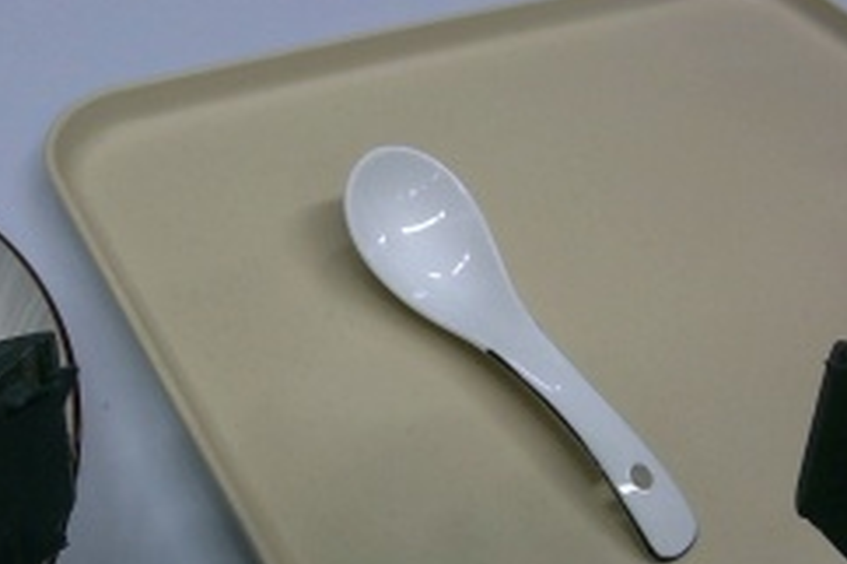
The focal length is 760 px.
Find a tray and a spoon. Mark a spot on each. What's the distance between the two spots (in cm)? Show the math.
Tray: at (757, 194), depth ≈ 28.8 cm
Spoon: at (418, 225), depth ≈ 22.6 cm
Difference in the image plane ≈ 13.6 cm
Depth difference = 28.8 - 22.6 = 6.2 cm
Distance = sqrt(difference in the image plane^2 + depth difference^2) = sqrt(13.6^2 + 6.2^2) = 14.9 cm
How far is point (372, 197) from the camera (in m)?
0.22
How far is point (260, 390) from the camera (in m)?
0.20
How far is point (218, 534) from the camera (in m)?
0.18
